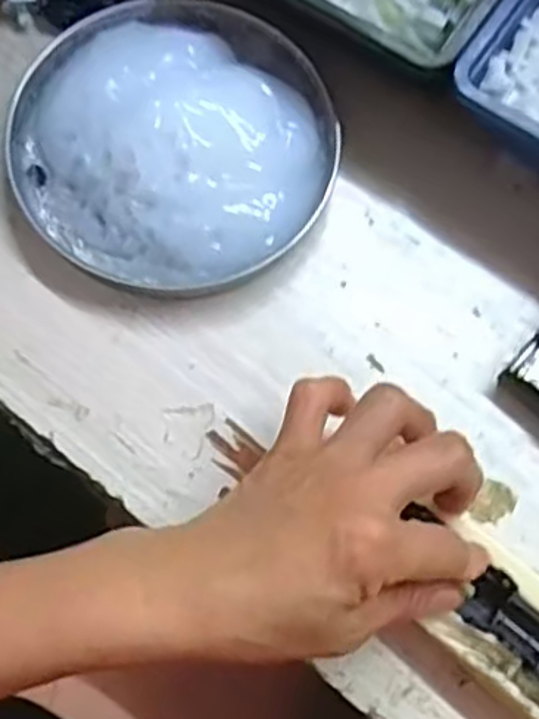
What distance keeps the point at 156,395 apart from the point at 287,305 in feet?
0.233

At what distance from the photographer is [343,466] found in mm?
296

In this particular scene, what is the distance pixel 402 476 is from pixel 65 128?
226 mm

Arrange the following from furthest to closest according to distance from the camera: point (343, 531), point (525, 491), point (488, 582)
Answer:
point (525, 491)
point (488, 582)
point (343, 531)

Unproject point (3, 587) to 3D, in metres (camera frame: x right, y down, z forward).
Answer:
(-0.089, 0.076, 0.284)

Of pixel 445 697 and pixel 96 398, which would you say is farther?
pixel 96 398

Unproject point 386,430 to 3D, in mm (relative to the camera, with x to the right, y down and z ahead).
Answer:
(42, 26, 307)

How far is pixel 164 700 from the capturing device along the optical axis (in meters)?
0.454

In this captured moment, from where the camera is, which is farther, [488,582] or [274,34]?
[274,34]

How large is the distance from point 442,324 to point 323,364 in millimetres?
57

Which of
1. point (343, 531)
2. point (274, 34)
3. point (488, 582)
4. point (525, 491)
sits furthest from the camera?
point (274, 34)

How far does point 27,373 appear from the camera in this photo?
0.372m

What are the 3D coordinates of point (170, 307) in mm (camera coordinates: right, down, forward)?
(-44, -23, 384)

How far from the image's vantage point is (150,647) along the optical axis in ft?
0.885

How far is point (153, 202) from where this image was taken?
15.02 inches

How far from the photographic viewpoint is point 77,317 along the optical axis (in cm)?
38.2

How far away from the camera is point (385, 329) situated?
384 mm

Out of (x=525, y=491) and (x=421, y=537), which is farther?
(x=525, y=491)

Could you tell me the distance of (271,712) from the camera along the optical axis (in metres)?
0.463

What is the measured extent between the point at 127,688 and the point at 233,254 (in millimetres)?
241

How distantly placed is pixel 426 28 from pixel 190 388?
19.0 centimetres

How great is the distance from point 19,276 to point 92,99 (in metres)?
0.086

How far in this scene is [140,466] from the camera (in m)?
0.358
